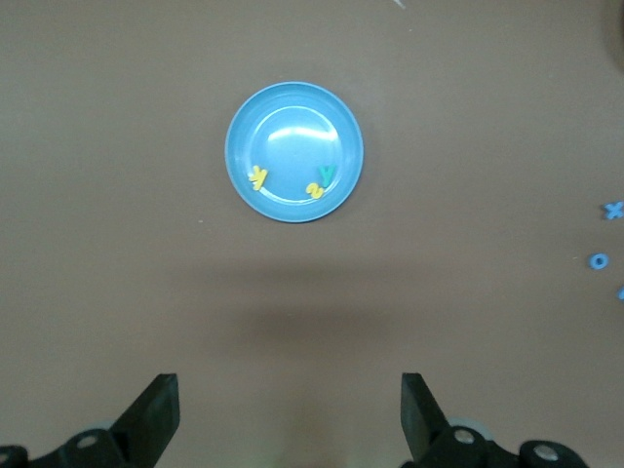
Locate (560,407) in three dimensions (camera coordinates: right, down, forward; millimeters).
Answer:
(412, 283, 628)

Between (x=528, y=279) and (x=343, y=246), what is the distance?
0.30 m

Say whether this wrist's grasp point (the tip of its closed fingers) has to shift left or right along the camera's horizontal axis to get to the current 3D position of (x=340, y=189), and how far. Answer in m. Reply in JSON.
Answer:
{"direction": "right", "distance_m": 0.048}

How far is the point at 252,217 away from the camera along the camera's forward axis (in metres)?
0.58

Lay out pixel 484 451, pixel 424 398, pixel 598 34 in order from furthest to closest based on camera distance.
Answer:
pixel 598 34 → pixel 424 398 → pixel 484 451

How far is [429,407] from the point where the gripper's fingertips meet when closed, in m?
0.07

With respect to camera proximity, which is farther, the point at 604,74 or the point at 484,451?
the point at 604,74

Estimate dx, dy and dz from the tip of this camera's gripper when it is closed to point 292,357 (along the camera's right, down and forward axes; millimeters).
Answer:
(-27, 131, 449)

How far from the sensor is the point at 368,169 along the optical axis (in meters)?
0.57

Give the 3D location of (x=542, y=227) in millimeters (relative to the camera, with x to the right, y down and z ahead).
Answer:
(352, -16, 581)

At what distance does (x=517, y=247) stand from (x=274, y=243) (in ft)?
1.24

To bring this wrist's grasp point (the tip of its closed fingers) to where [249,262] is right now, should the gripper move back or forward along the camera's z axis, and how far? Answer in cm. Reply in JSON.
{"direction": "forward", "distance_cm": 42.5}

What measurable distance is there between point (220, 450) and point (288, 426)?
4.97 inches

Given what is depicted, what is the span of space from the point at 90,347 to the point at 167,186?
0.30 meters

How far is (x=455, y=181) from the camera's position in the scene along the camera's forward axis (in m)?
0.57

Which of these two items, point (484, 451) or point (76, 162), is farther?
point (76, 162)

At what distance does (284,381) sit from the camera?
62.0 cm

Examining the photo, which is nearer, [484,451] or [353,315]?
[484,451]

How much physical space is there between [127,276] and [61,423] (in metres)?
0.29

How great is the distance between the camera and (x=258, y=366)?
0.62 metres

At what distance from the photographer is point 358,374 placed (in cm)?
61.8

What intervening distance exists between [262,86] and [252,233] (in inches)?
8.54

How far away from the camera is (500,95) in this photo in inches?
21.55

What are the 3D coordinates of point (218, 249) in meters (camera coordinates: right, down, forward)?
(-0.149, 0.017, 0.586)

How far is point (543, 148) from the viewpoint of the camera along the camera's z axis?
1.839ft

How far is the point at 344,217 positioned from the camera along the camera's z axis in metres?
0.58

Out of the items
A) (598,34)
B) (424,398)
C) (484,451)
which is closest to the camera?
(484,451)
